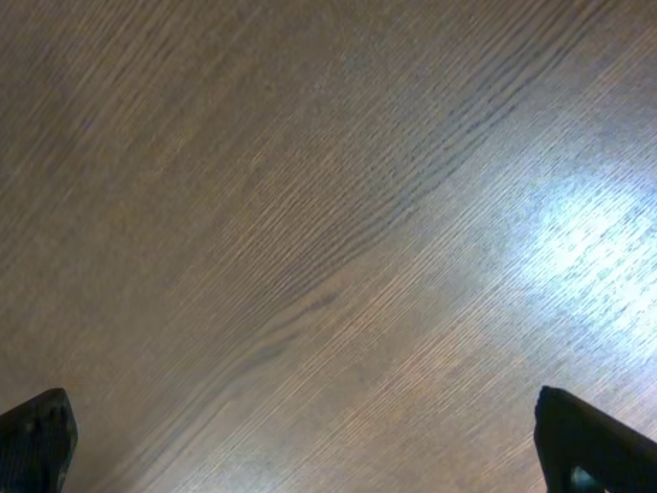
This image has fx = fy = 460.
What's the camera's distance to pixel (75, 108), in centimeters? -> 25.4 cm.
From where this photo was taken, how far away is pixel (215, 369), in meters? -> Estimated at 0.306 m.
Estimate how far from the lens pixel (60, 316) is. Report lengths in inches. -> Estimated at 11.3 in.
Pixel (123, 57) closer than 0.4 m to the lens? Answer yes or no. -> yes
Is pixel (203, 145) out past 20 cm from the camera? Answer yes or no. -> yes
